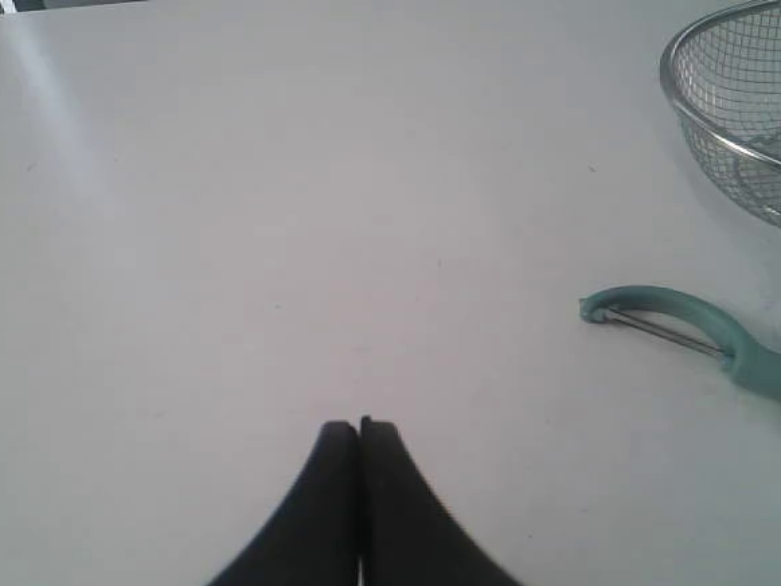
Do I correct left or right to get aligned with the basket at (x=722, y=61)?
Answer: right
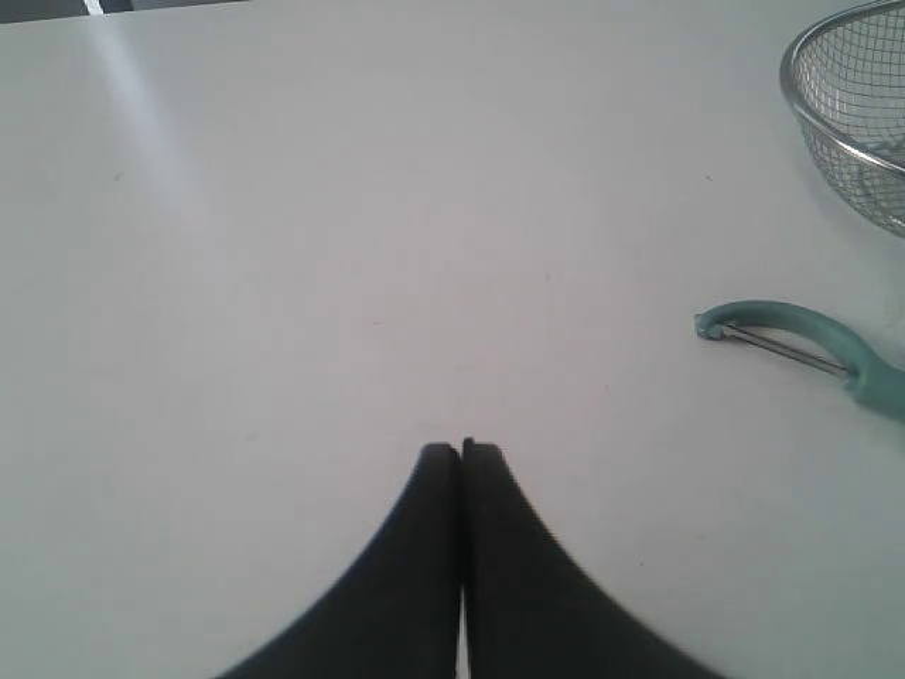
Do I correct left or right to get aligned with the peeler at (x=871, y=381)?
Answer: right
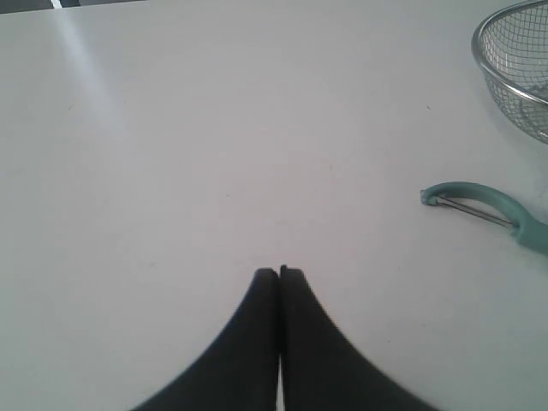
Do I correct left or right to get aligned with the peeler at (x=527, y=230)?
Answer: right
